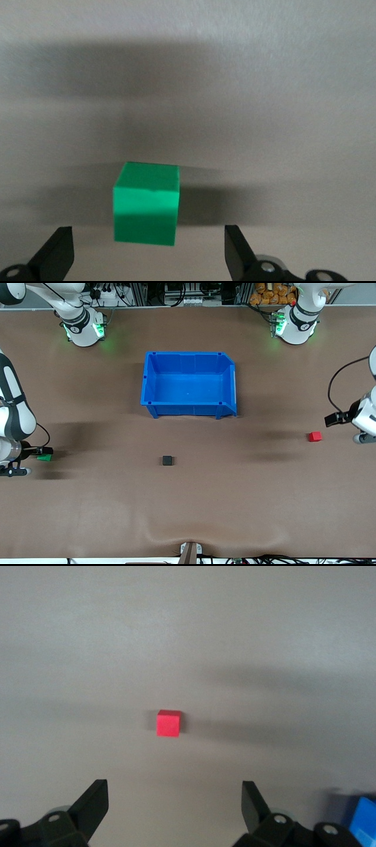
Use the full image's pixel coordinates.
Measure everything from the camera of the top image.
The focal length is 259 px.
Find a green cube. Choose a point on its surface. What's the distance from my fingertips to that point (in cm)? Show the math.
Where the fingertips would meet: at (148, 230), depth ~ 16.4 cm
Green cube: at (145, 202), depth ~ 14.1 cm
Forward = object depth - fingertip depth = 14.1 - 16.4 = -2.3 cm
Right of the fingertips ~ 0.0 cm
Down from the fingertips ~ -2.3 cm
Straight-line distance = sqrt(forward**2 + right**2 + down**2) = sqrt((-2.3)**2 + 0.0**2 + (-2.3)**2) = 3.3 cm
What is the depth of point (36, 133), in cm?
16.1
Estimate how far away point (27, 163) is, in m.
0.168
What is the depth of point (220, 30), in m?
0.138
